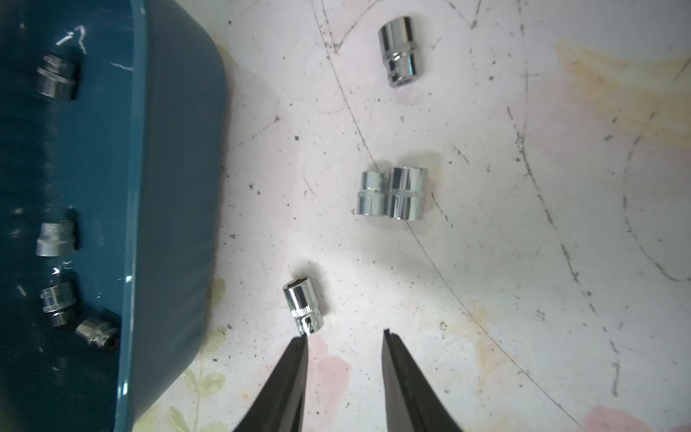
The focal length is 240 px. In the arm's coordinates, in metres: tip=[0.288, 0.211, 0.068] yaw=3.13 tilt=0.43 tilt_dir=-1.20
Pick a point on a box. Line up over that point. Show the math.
Box: at (176, 187)
Spot straight below the gripper: (359, 292)
Gap right in the image ≈ -0.083 m
Gap up in the image ≈ 0.060 m
Image right, in the arm's axes = (cos(yaw), sin(yaw)) = (cos(3.13), sin(3.13)) = (-1.000, 0.012)
Image up, in the arm's axes = (-sin(yaw), cos(yaw)) = (-0.012, -1.000)
Move = gap right · image right + gap up · image up = -0.083 · (-1.000, 0.012) + 0.060 · (-0.012, -1.000) = (0.082, -0.061) m
Goal = tip + move = (0.288, 0.211) + (0.082, -0.061) = (0.370, 0.150) m
Distance to move = √(0.082² + (-0.061)²) = 0.102 m
Lined up before the move (within 0.02 m)? 0.102 ≥ 0.02, so no
